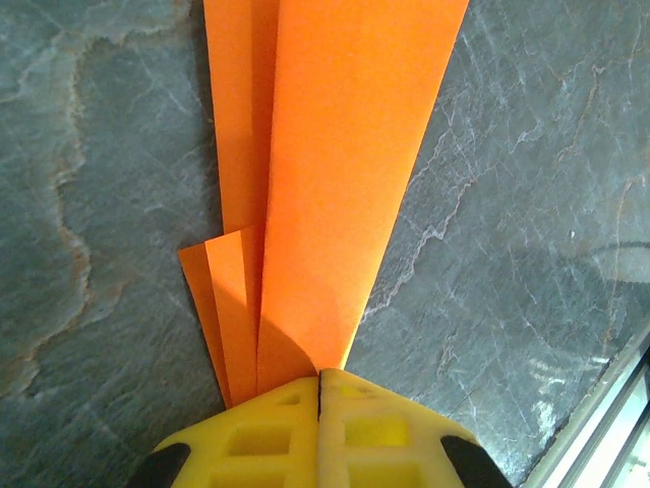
| closest between the paper near x=336, y=182 and the spot at x=505, y=378 | the paper near x=336, y=182 |
| viewer distance to the spot at x=279, y=227 | 82 millimetres |
| farther from viewpoint the spot at x=523, y=458 vs the spot at x=283, y=218 | the spot at x=523, y=458 |
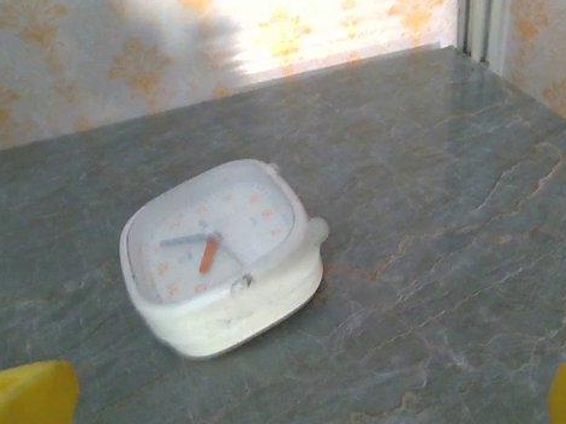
| closest between the spot at x=484, y=256 and the spot at x=526, y=316 | the spot at x=526, y=316 |
| viewer distance to the white clock near x=222, y=254 | 229 millimetres |
| farther from viewpoint the spot at x=101, y=10 vs the spot at x=237, y=250 | the spot at x=101, y=10 |
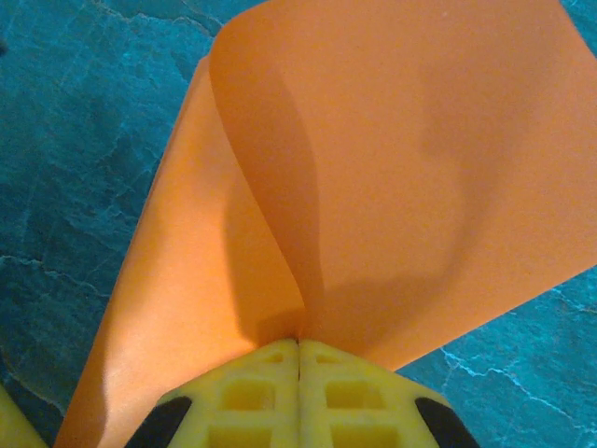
| viewer distance to the spot at x=41, y=343 | 96 millimetres |
| farther from viewpoint the spot at x=270, y=385 vs the spot at x=128, y=286 | the spot at x=128, y=286 |
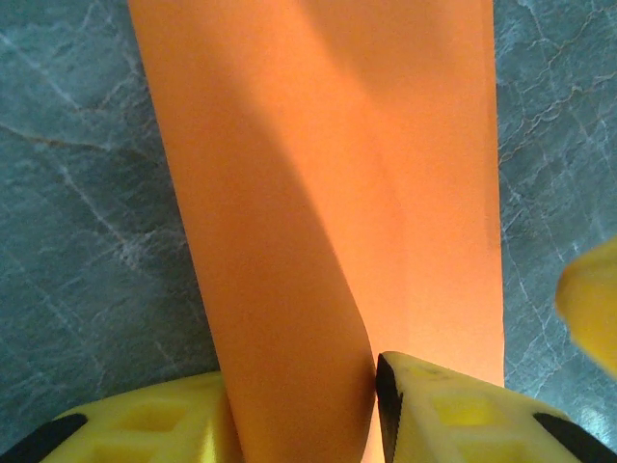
| viewer distance to the spot at x=350, y=280 | 89 millimetres |
| farther from viewpoint the spot at x=518, y=204 vs the paper near x=318, y=174 | the spot at x=518, y=204 |
